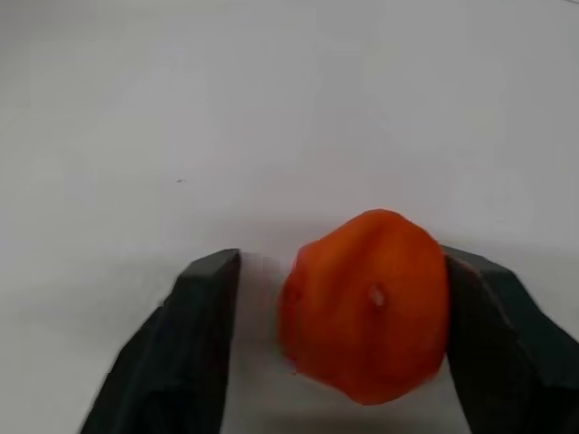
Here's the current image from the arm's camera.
**Question:** Looking at this photo, is point x=464, y=324 or point x=192, y=184 farther from where the picture was taken?
**Answer:** Of the pair point x=464, y=324 and point x=192, y=184, the one farther out is point x=192, y=184.

**Question:** Looking at this photo, is point x=410, y=375 or point x=173, y=247 farther from where the picture was taken?
**Answer:** Of the pair point x=410, y=375 and point x=173, y=247, the one farther out is point x=173, y=247.

**Question:** Looking at this photo, is point x=94, y=288 or point x=454, y=366 farther from where the picture was taken?
**Answer:** Of the pair point x=94, y=288 and point x=454, y=366, the one farther out is point x=94, y=288.

